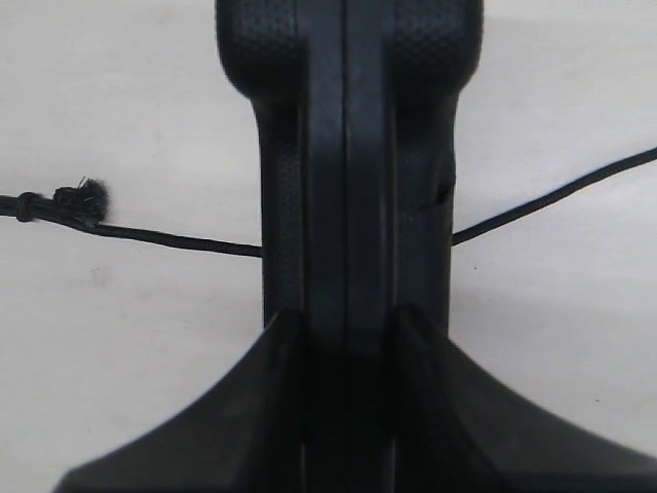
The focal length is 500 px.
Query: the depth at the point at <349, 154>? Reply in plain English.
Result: The depth is 11.0 centimeters.
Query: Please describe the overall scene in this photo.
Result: A dark, elongated object with textured areas occupies the middle of the view, in line with the dark parts of the gripper. A thin black cord extends from both sides of it, with a knot and a frayed end visible on the left. The background is a pale surface with a few small specks.
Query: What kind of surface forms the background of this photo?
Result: A plain, pale, off-white surface
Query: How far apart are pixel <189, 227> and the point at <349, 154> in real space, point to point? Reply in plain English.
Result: Just about 24.5 centimeters.
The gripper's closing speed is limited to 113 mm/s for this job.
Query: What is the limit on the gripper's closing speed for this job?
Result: The gripper's closing speed is limited to 113 mm/s.
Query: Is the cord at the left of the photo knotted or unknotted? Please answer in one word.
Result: Knotted
